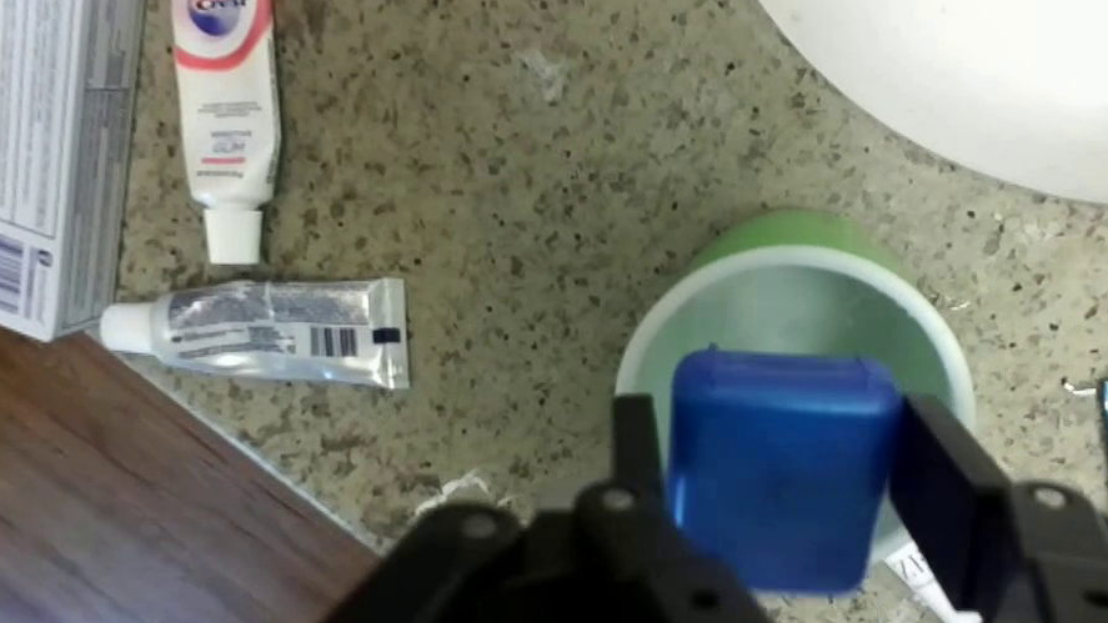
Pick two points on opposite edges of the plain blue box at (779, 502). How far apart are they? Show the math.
Physical span ≈ 4.4 cm
Edge pixels: (774, 590), (790, 356)
Apparent span = √((790 - 774)² + (590 - 356)²) = 235 px
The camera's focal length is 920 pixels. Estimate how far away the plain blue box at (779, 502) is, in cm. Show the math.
Depth = focal length · physical span / apparent span = 920 · 4.4 / 235 = 17.2 cm
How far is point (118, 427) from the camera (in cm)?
137.1
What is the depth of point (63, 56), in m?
0.270
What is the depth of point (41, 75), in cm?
27.4
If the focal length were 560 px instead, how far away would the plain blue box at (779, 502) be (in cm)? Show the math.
Depth = focal length · physical span / apparent span = 560 · 4.4 / 235 = 10.5 cm
